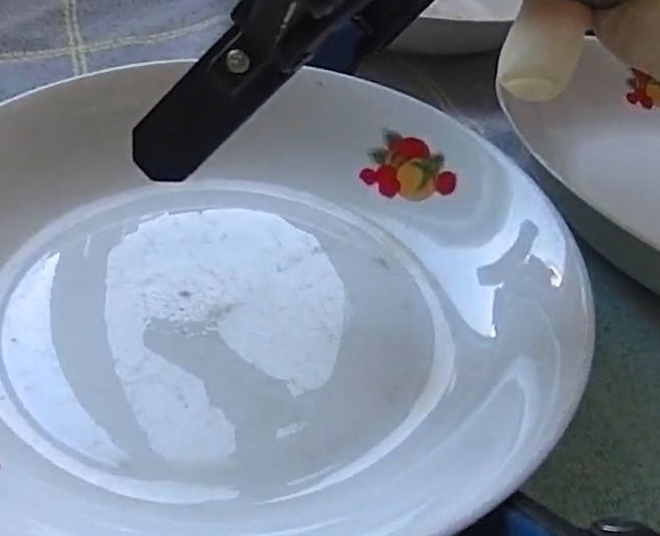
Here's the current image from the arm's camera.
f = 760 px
Question: Does the surface at (417, 472) appear deeper in the image than the surface at (286, 336)? Yes or no?
Answer: no

Question: Could you check if the surface at (11, 83) is closer to the camera than 20 in? Yes or no?
Answer: yes

Question: Which of the surface at (455, 348) and the surface at (528, 520) is the camera farther from?
Answer: the surface at (455, 348)

Question: If I drew a straight line from the surface at (528, 520) to the surface at (286, 336), how long would it be? Report lengths in inches.
Answer: ~3 in

Question: In this picture, how far from the camera is the surface at (283, 78)? Report lengths in inches.
Answer: ~6 in

Question: What depth does the camera see the surface at (33, 66) at? Report lengths in inches.
Answer: ~12 in

